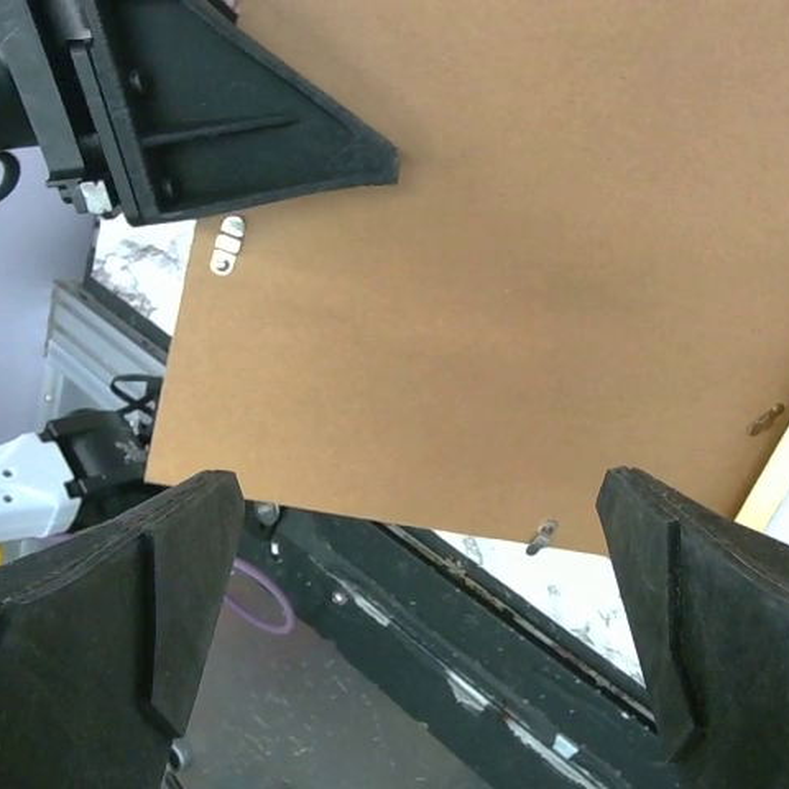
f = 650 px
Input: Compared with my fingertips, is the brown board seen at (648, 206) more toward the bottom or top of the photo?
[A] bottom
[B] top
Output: B
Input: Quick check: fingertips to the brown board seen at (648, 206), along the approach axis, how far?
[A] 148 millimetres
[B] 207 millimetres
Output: A
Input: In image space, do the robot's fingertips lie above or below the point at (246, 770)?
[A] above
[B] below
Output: A
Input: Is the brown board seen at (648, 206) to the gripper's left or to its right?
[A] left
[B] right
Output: B
